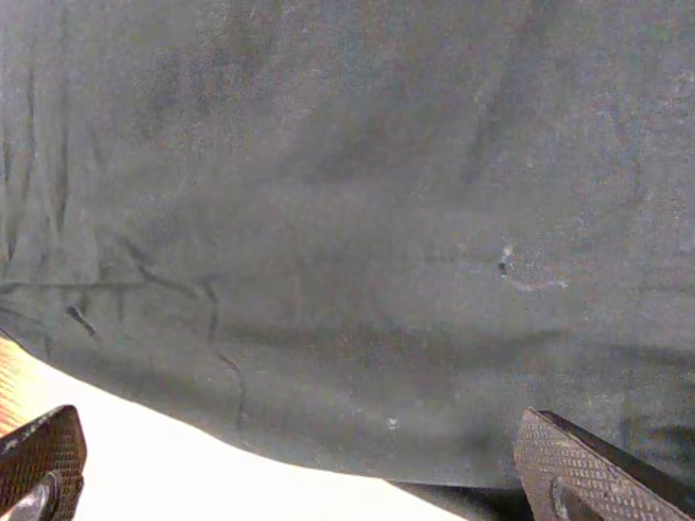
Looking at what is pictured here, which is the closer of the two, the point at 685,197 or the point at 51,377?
the point at 685,197

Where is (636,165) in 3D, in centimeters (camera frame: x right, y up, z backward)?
(9.3, 3.1, -15.9)

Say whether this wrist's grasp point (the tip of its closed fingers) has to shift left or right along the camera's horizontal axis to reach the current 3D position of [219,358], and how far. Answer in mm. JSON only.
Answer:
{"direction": "left", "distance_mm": 56}

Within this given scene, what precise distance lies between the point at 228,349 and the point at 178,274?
0.045 meters

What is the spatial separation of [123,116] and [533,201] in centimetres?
19.0

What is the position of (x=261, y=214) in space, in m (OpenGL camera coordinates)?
(-0.039, 0.020, -0.207)

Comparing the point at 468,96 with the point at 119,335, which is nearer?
the point at 468,96

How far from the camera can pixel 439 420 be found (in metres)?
0.196

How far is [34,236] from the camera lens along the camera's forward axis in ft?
0.846

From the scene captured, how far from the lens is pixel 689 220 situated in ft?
0.516

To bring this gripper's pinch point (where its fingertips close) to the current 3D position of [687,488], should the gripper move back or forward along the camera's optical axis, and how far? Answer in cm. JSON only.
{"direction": "back", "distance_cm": 2.8}

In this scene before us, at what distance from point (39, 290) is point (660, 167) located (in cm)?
30.5

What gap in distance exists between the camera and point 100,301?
0.815ft

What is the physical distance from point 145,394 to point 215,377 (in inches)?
1.97

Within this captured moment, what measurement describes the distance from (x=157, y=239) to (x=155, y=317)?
4.2cm

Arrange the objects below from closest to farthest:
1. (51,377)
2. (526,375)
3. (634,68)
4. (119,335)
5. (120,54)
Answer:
(634,68)
(526,375)
(120,54)
(119,335)
(51,377)

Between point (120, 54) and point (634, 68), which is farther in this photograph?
point (120, 54)

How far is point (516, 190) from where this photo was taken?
17.2 centimetres

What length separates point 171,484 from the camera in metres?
0.255

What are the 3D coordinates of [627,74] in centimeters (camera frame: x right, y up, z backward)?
(8.9, 5.9, -15.5)

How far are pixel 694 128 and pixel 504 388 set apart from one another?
0.351 ft

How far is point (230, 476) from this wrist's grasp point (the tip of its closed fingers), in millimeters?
174

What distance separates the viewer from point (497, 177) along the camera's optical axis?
0.567 ft

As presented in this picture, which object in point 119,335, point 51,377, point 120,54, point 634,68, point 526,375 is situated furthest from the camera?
point 51,377

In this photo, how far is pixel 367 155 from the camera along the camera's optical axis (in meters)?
0.187

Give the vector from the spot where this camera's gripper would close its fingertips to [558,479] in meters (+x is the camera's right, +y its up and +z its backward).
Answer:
(0.044, -0.004, 0.010)

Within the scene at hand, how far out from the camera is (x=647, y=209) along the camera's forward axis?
16.0cm
